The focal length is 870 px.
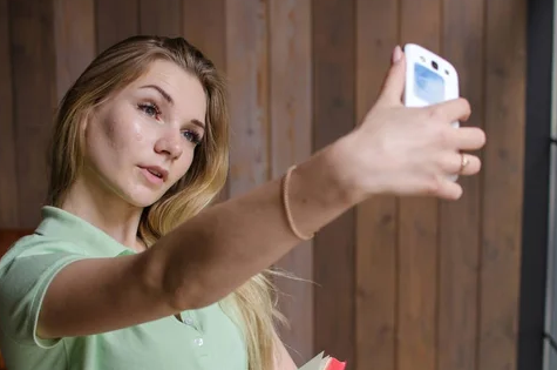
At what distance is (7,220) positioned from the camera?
8.20 feet

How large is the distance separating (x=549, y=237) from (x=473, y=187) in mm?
295

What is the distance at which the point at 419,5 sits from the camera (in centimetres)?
250

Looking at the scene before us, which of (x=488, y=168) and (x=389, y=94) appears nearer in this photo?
(x=389, y=94)

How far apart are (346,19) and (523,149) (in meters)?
0.66

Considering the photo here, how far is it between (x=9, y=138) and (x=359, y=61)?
102cm

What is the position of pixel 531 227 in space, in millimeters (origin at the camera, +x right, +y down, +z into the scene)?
(774, 129, 2634)

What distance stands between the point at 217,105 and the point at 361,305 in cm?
143

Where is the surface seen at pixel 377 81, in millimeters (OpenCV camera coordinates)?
(287, -301, 2522)

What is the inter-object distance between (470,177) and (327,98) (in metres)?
0.50

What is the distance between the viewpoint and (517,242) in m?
2.63

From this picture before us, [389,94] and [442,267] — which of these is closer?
[389,94]

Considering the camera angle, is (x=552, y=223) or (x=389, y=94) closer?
(x=389, y=94)

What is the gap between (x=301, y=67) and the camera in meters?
2.51

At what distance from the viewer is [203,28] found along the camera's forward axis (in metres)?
2.48

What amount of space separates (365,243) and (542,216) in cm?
55

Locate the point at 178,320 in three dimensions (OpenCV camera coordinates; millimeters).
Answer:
(-136, 184, 1180)

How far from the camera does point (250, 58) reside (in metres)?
2.50

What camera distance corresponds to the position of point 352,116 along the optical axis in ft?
8.30

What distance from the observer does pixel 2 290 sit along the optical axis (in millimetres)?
966

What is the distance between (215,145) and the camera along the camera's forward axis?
4.34 ft
